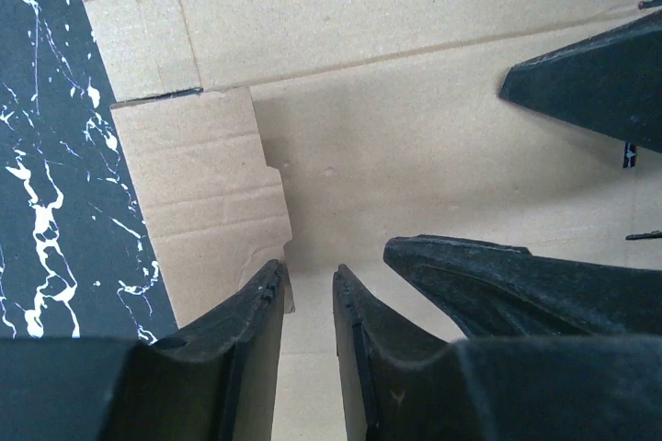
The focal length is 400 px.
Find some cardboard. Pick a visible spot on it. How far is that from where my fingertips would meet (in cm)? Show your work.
Where the fingertips would meet: pixel (306, 271), depth ≈ 14.9 cm
Cardboard: pixel (210, 193), depth ≈ 15.9 cm
Ahead = object depth − fingertip depth = 15.9 − 14.9 = 1.0 cm
Right of the fingertips ≈ -3.9 cm
Down from the fingertips ≈ -3.0 cm
Distance = √(ahead² + right² + down²) = √(1.0² + (-3.9)² + (-3.0)²) = 5.0 cm
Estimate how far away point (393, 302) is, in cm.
19.8
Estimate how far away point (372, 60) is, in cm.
16.4
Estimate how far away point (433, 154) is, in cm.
17.2
